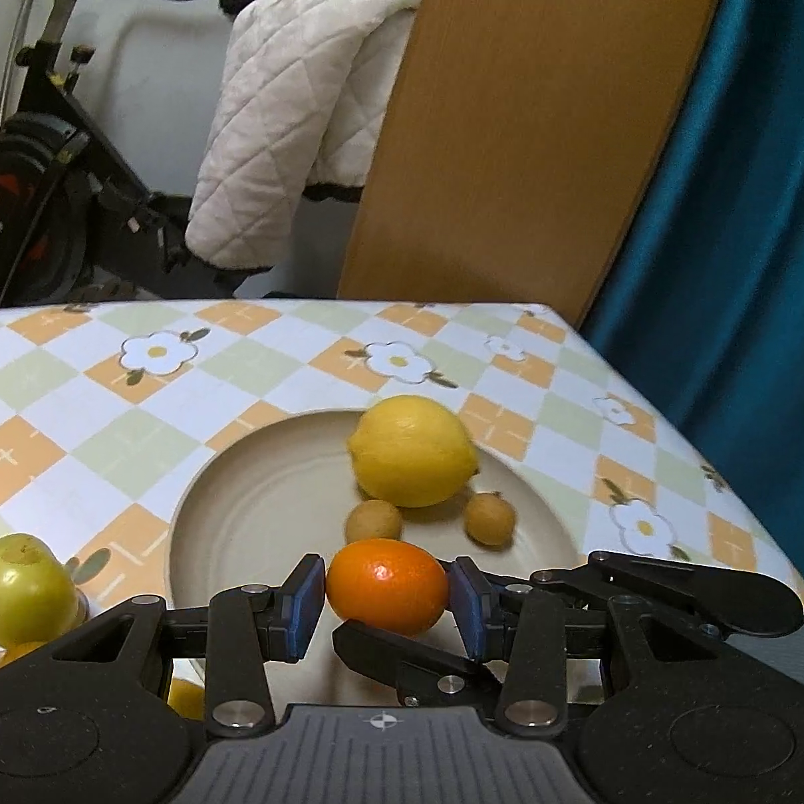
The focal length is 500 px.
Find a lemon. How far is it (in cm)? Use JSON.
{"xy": [413, 454], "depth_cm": 23.2}
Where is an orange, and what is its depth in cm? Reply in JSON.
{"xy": [383, 583], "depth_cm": 14.8}
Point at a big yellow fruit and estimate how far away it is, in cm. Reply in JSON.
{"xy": [21, 592], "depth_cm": 13.7}
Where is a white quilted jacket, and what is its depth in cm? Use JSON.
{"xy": [309, 73], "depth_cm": 51.6}
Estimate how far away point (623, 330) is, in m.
0.56
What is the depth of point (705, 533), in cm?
32.0
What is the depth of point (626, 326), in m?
0.56
